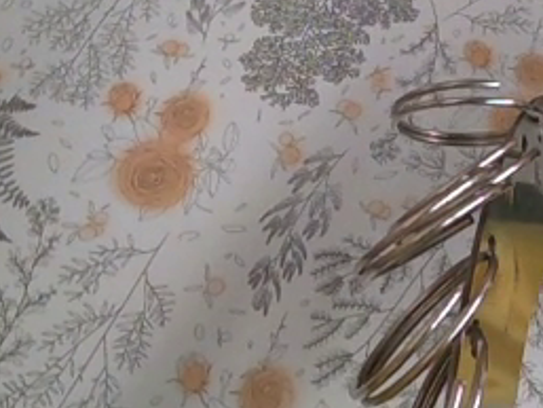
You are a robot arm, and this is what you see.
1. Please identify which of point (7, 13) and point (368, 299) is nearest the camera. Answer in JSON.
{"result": "point (368, 299)"}
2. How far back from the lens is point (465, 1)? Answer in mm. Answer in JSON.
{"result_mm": 535}
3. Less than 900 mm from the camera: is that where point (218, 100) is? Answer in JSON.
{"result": true}
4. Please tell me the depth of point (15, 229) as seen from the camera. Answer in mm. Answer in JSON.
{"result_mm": 479}
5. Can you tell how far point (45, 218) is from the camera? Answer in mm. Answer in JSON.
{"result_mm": 480}
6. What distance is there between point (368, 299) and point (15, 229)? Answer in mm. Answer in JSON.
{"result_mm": 196}
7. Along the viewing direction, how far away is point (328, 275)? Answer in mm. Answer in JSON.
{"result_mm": 456}
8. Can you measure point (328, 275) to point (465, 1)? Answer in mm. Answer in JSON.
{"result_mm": 216}
